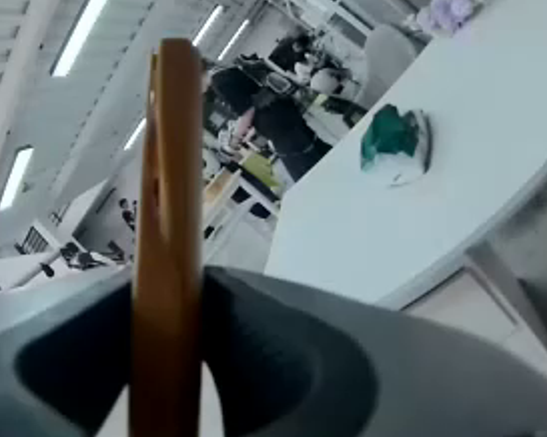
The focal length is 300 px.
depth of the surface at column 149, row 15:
296.0 centimetres
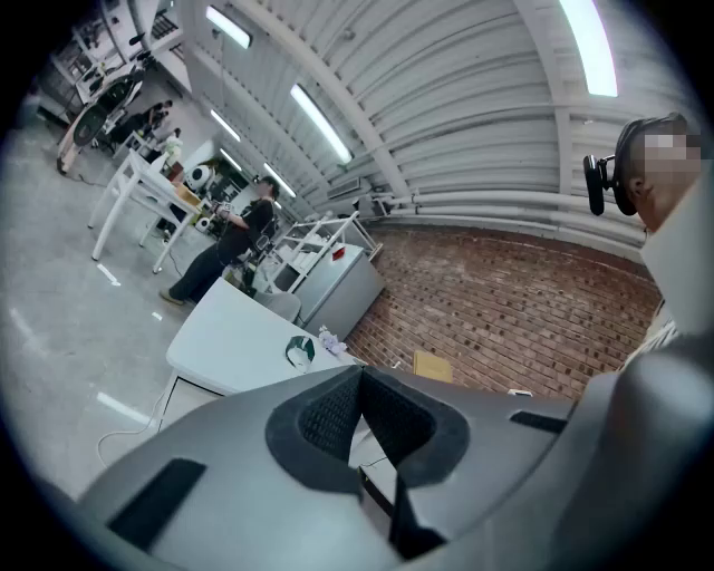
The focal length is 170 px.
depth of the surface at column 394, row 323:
159.3 centimetres
